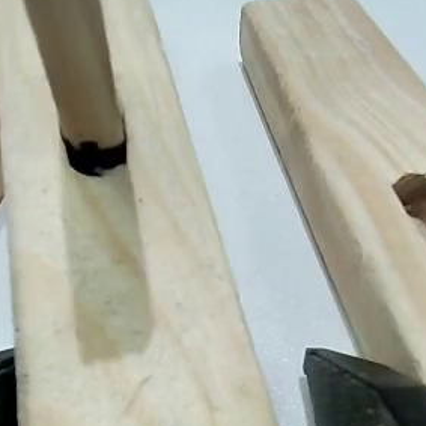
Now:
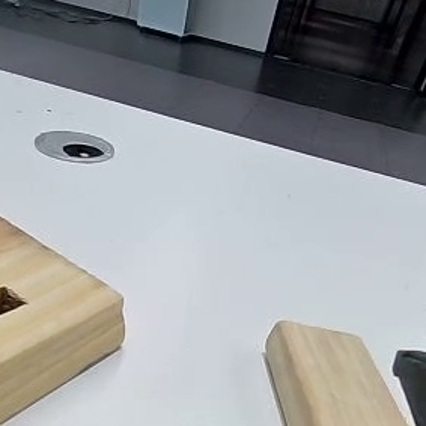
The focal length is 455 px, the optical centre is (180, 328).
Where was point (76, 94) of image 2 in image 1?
out of view
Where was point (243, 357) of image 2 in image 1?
[212, 69]
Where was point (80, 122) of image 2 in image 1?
out of view
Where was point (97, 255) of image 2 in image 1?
hidden
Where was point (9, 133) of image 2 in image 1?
out of view
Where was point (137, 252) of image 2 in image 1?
out of view
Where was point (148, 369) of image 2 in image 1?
hidden
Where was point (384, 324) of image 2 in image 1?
out of view
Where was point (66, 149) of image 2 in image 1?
out of view
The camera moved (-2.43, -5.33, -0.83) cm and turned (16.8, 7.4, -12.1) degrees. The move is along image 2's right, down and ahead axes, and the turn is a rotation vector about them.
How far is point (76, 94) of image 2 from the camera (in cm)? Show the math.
Match in image 1: out of view, so can't triangulate
Depth by eye ≈ 43.2 cm
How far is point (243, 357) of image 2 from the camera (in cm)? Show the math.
Match in image 1: (212, 69)
Lens distortion: small
With the camera's turn undone = (212, 69) rotated by (-16.8, -7.4, 12.1) degrees = (187, 229)
Disparity in y = 229 - 357 = -128 px
Pixels from centre = 229 - 328 = -99 px
Depth = (focal length * move down - pixels from centre * move ahead) / disparity = (455 * (-5.33) - (-99) * (-0.83)) / (-128) = (-2425.15 - 82.17) / (-128) = -2507.32 / (-128) = 19.6 cm
